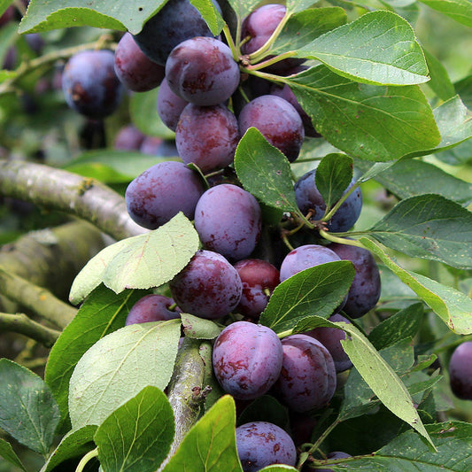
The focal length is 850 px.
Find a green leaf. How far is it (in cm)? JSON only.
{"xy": [366, 115], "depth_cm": 42.5}
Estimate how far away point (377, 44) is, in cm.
39.7
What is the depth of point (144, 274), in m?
0.371
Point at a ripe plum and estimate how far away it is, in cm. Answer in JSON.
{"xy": [163, 194], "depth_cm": 40.8}
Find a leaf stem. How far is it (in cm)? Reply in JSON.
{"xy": [269, 41], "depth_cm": 44.3}
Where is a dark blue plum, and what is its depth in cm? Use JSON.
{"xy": [305, 374], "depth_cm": 37.7}
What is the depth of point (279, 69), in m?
0.465
